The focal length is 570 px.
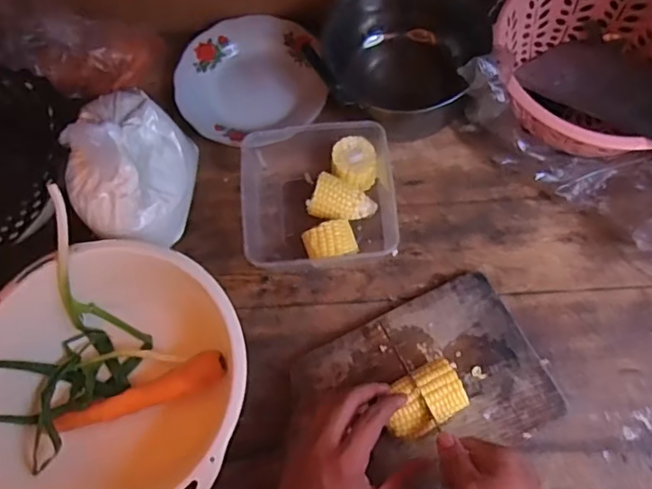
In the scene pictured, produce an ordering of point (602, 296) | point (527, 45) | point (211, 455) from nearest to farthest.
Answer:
point (211, 455) < point (602, 296) < point (527, 45)

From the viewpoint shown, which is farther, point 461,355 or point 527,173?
point 527,173

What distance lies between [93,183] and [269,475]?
1.027ft

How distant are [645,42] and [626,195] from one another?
0.183 meters

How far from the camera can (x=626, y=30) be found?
0.674 meters

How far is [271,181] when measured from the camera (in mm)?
666

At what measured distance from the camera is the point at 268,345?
585 mm

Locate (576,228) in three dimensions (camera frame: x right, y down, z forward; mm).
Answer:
(271, -17, 619)

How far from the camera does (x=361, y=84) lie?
674 mm

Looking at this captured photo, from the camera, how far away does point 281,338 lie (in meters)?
0.591

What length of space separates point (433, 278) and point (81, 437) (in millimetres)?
377

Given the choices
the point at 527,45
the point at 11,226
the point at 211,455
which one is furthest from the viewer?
the point at 527,45

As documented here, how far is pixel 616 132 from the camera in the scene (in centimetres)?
55.0

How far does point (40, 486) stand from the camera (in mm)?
494

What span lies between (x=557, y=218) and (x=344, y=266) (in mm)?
240

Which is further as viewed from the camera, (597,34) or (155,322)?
(597,34)

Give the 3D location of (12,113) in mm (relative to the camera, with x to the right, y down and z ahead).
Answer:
(-320, -133, 587)

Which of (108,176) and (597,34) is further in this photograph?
(597,34)

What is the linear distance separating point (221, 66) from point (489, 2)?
318 millimetres

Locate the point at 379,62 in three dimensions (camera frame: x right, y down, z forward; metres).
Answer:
(0.065, -0.220, 0.697)

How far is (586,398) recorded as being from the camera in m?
0.554

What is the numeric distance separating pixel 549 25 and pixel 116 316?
59.2cm

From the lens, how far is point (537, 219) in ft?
2.062
